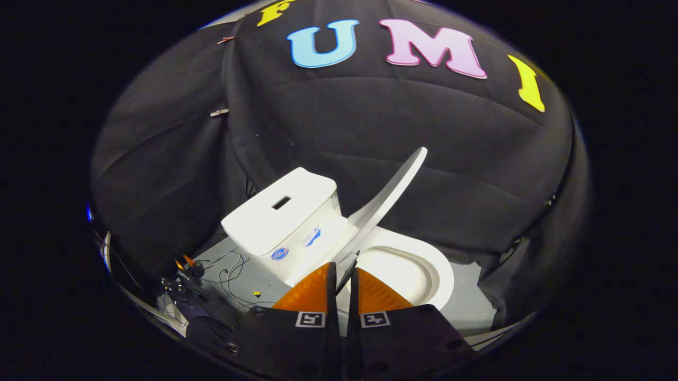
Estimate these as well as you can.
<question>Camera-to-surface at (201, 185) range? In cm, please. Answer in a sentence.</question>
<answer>Looking through the camera, the surface at (201, 185) is about 84 cm away.</answer>
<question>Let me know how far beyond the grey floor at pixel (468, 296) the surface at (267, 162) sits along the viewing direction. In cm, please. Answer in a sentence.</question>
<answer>Subtracting the depth of the grey floor at pixel (468, 296) from that of the surface at (267, 162) gives 46 cm.</answer>
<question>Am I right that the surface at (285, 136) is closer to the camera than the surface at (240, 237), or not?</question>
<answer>No</answer>
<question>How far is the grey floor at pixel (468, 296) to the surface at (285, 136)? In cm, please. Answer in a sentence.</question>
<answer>distance from the grey floor at pixel (468, 296) to the surface at (285, 136) is roughly 140 cm</answer>
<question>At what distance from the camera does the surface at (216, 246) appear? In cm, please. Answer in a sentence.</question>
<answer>The camera is separated from the surface at (216, 246) by 99 cm.</answer>
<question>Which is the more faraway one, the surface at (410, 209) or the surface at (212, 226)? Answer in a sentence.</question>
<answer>Of the surface at (410, 209) and the surface at (212, 226), the one sitting further away is the surface at (212, 226).</answer>
